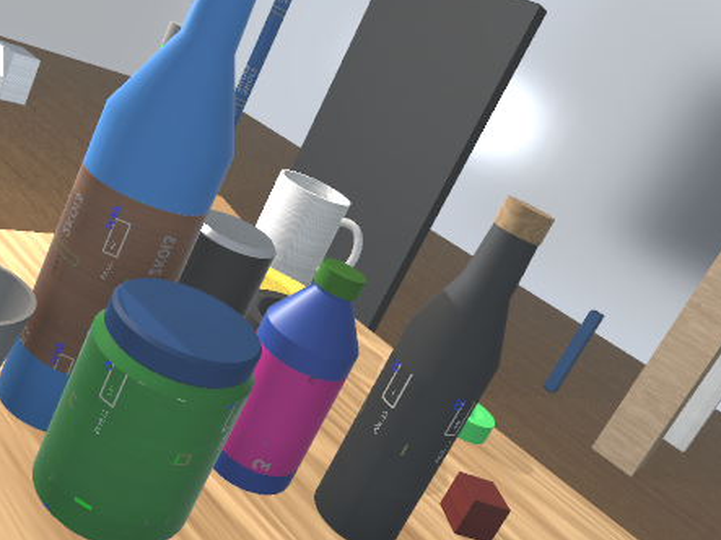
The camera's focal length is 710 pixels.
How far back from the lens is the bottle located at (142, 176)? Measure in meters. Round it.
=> roughly 0.4 m
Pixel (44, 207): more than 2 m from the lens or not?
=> yes
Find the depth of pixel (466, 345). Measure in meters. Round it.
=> roughly 0.4 m
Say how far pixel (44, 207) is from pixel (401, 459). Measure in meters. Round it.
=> roughly 2.3 m
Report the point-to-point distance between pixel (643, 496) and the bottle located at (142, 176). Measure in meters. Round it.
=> roughly 2.7 m
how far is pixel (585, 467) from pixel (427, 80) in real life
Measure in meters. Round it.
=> roughly 1.5 m
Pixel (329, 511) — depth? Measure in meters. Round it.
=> roughly 0.5 m
